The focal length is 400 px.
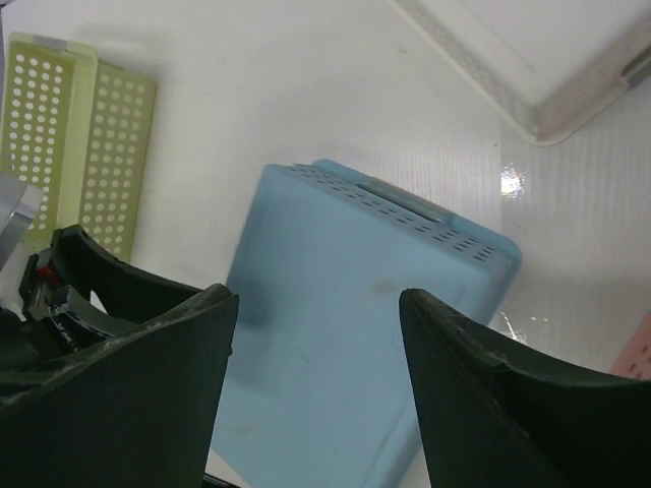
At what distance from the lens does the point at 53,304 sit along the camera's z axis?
0.21m

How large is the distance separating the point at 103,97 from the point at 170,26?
124 mm

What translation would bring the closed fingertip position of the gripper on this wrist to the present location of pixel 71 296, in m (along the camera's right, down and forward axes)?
(-0.138, 0.012, 0.072)

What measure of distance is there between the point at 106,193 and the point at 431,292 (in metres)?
0.41

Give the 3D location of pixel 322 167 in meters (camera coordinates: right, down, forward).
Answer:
(0.000, -0.070, 0.381)

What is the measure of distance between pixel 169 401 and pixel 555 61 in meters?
0.25

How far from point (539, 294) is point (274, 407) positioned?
0.744ft

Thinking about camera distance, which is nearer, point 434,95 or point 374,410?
point 374,410

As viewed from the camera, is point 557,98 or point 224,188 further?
point 224,188

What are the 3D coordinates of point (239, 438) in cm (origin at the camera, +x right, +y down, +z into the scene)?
(-7.2, 17.1, 34.4)

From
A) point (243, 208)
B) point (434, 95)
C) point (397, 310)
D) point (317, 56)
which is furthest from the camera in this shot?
point (243, 208)

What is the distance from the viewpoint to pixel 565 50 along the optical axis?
0.22 m

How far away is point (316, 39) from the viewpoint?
380 mm

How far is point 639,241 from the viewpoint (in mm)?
271

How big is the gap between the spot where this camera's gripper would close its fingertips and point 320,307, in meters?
0.15

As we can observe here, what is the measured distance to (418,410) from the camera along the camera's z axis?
0.12 meters

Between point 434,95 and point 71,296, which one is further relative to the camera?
point 434,95

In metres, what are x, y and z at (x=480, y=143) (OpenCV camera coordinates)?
(0.125, -0.077, 0.316)

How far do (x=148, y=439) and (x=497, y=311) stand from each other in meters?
0.30

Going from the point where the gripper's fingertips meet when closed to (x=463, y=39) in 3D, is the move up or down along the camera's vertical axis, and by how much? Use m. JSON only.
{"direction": "up", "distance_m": 0.141}

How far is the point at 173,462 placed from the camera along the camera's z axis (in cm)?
8.9

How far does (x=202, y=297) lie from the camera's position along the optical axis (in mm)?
122

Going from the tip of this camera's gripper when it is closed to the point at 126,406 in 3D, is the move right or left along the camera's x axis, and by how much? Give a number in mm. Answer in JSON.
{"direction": "left", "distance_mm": 31}

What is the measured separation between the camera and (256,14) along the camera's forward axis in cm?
41.3

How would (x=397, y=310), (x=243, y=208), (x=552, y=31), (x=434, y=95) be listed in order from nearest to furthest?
(x=552, y=31) < (x=397, y=310) < (x=434, y=95) < (x=243, y=208)

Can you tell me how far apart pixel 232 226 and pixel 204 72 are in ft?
0.59

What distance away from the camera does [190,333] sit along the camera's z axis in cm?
9.9
